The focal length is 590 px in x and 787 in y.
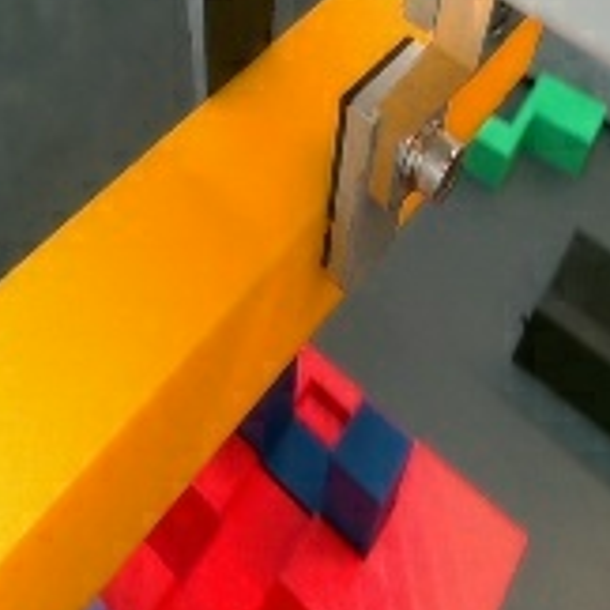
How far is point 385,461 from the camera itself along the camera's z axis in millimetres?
279

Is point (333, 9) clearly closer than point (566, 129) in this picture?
Yes

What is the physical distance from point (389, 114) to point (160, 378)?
61 mm

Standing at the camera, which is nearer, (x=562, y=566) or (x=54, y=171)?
(x=562, y=566)

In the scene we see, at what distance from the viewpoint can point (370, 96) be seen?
12.0 cm

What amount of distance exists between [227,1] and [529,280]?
1.267ft

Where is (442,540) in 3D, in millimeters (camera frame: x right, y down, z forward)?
(73, 94, 322)

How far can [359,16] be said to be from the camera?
0.579 feet

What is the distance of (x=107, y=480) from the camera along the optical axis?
0.115 m

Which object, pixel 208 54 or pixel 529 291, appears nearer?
pixel 208 54

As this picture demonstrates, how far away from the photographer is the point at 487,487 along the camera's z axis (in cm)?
39.5

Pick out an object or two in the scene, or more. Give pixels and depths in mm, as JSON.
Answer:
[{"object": "board", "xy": [431, 593], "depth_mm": 308}]

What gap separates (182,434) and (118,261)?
1.28 inches

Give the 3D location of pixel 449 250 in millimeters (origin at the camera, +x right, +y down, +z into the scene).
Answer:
(116, -33, 487)

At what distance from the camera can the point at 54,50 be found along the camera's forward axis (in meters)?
0.424

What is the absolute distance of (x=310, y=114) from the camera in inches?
6.14

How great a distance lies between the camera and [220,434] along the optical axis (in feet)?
0.487
